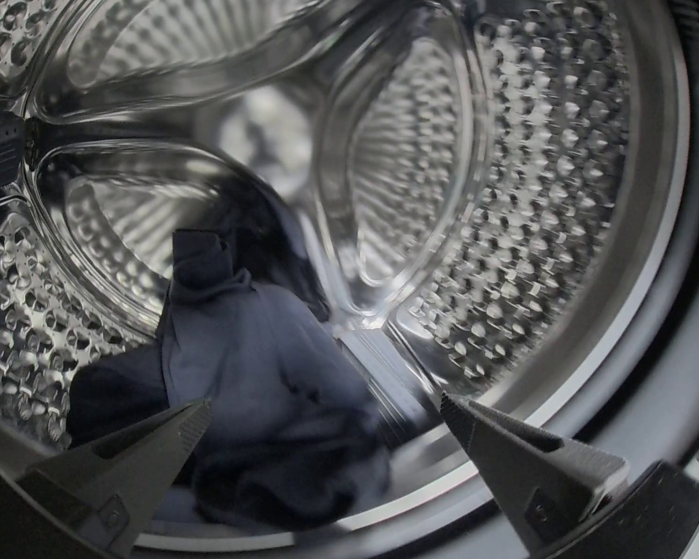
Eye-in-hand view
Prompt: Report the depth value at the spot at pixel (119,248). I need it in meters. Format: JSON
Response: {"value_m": 0.182}

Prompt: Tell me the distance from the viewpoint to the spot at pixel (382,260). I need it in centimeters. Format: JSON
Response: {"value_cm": 29.1}

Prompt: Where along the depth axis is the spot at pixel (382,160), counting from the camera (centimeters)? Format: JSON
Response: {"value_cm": 22.0}

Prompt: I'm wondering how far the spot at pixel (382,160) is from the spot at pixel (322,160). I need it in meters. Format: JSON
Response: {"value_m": 0.062}

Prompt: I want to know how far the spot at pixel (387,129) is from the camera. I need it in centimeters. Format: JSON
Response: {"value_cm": 20.5}

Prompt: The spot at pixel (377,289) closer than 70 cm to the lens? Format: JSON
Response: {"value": true}

